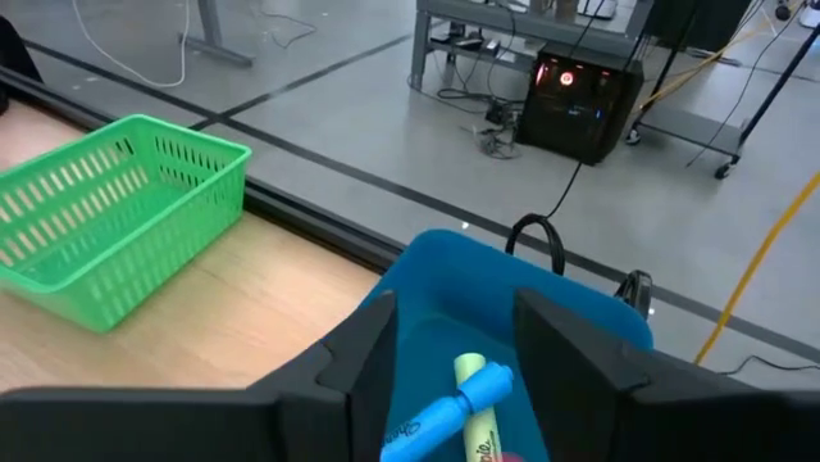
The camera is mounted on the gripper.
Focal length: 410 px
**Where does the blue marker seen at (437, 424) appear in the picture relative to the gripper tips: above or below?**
below

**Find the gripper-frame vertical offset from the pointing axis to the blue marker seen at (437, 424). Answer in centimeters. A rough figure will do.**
down: 9 centimeters

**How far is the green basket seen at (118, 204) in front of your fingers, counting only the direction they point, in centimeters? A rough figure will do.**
20 centimeters

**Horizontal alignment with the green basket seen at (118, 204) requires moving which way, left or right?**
left

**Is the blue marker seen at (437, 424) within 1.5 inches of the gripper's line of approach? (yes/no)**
no

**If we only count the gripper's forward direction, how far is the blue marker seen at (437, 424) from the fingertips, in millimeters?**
49 millimeters

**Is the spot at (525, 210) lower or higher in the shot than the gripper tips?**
higher

